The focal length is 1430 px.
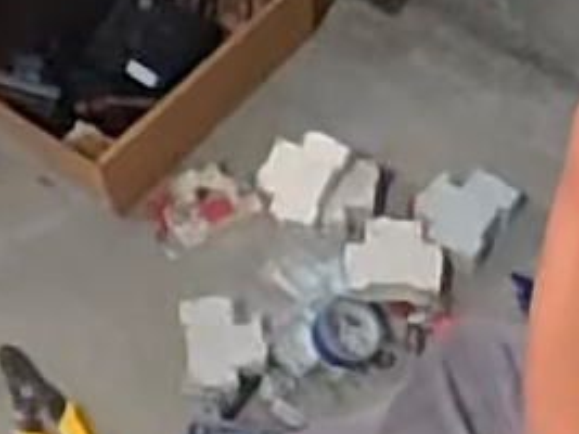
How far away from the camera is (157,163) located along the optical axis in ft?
4.069

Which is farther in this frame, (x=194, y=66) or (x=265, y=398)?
(x=194, y=66)

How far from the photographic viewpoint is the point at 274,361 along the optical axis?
112.9cm

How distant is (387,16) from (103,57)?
266 millimetres

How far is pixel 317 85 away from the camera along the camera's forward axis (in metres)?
1.251

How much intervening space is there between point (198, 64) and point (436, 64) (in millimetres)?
210

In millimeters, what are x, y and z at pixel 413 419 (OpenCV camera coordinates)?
(54, 89, 625)

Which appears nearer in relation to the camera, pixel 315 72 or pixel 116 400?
pixel 116 400

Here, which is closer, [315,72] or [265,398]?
[265,398]

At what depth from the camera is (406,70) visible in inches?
49.78

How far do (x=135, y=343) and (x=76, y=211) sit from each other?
14.9 cm

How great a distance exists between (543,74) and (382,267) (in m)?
0.241

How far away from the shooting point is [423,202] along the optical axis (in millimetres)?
1179

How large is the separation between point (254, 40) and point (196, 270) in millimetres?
204

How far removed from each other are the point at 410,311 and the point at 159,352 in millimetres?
204

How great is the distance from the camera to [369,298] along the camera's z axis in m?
1.145

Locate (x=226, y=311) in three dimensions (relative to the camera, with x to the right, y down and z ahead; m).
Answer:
(-0.051, 0.076, 1.152)

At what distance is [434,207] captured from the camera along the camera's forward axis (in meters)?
1.176

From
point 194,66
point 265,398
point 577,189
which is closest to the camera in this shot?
point 577,189

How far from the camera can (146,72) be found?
1228 millimetres

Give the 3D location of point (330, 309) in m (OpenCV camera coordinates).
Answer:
(0.033, 0.074, 1.143)

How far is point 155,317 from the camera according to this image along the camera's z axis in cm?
115.9

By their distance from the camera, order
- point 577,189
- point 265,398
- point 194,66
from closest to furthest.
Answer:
point 577,189, point 265,398, point 194,66
